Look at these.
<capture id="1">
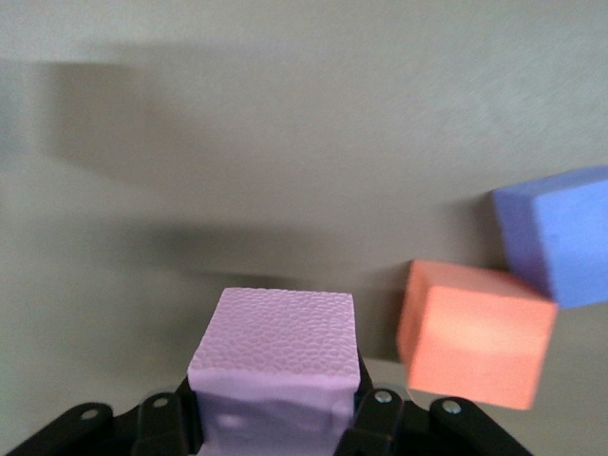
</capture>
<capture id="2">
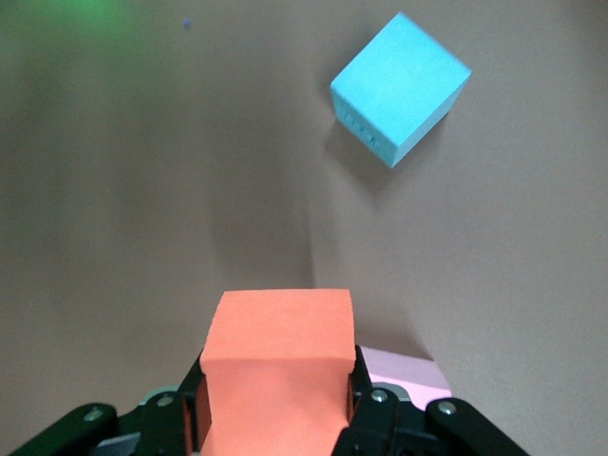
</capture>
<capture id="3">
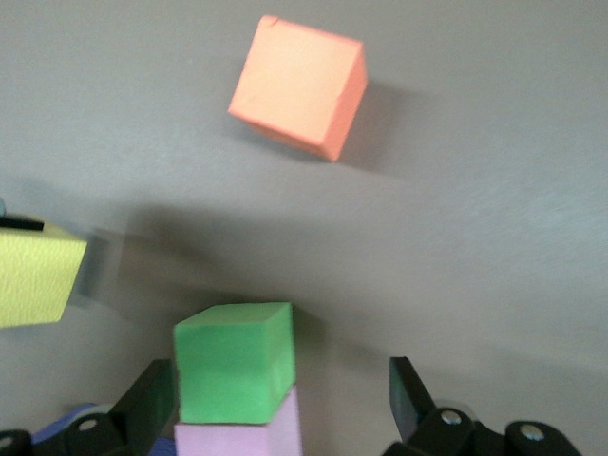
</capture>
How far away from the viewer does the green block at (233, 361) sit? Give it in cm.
20.6cm.
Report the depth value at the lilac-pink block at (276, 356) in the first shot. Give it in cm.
12.4cm.
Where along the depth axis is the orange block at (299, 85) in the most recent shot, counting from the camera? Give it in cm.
20.4cm.
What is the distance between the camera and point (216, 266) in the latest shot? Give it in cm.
28.3cm.
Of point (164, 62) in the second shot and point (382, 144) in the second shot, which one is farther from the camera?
Point (164, 62) in the second shot.
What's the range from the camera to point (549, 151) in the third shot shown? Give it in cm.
22.9cm.
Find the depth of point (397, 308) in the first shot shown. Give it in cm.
24.9cm.
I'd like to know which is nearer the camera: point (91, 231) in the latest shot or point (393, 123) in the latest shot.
Point (393, 123) in the latest shot.
